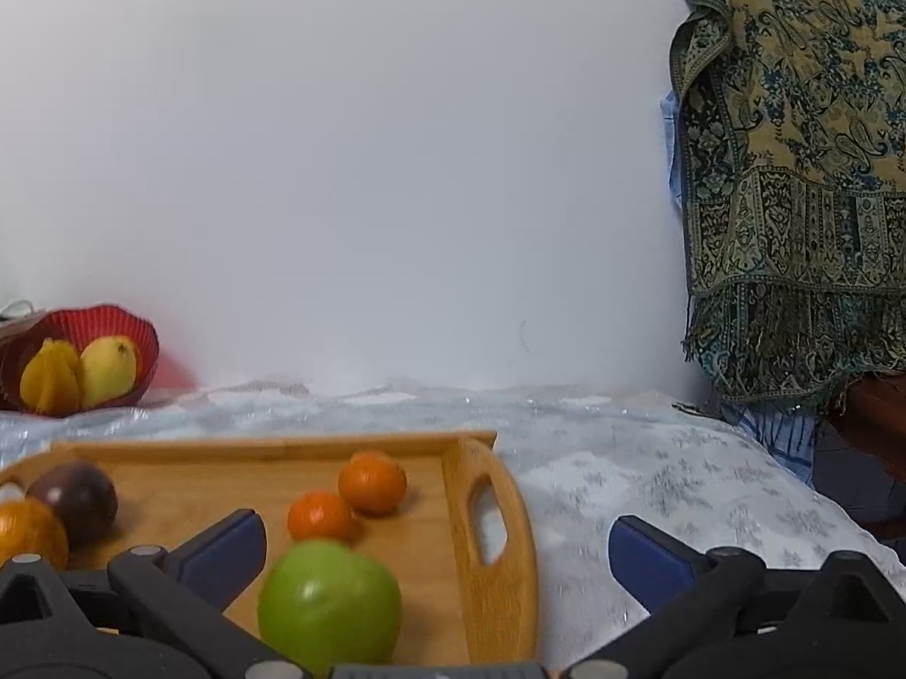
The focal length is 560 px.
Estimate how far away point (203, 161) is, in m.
0.673
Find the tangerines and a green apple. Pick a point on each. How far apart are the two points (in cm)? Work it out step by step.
Tangerines: at (321, 516), depth: about 29.3 cm
Green apple: at (330, 604), depth: about 18.8 cm
Gap in the image plane: about 2.6 cm
Depth gap = 29.3 - 18.8 = 10.5 cm
Straight-line distance = sqrt(gap in the image plane^2 + depth gap^2) = sqrt(2.6^2 + 10.5^2) = 10.8 cm
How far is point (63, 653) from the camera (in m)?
0.052
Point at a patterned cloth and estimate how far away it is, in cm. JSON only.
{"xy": [827, 205], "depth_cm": 57.5}
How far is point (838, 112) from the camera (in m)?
0.555
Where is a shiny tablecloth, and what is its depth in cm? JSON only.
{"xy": [670, 488], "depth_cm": 38.4}
